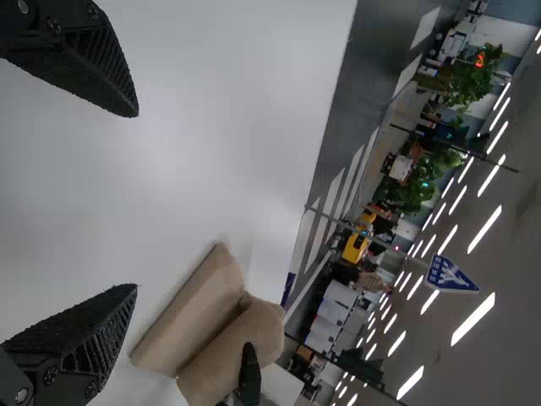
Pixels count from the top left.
### For pixel column 489, row 30 and pixel column 281, row 278, which is farther from the camera?
Probably pixel column 489, row 30.

### For pixel column 218, row 252 and pixel column 59, row 173, which is farther from the camera?
Probably pixel column 218, row 252.

### For pixel column 40, row 196 and pixel column 437, row 306, which is farther from the camera?
Probably pixel column 437, row 306.

### Does the gap between the lens and pixel column 354, row 55 exceed 2000 mm? (Y/N)
Y

### how far away is pixel column 218, row 252 from pixel column 437, row 306
My estimate is 7074 mm.

### Measure the straight-line distance from pixel column 59, row 173 to pixel column 354, row 55.
I'd say 3558 mm.

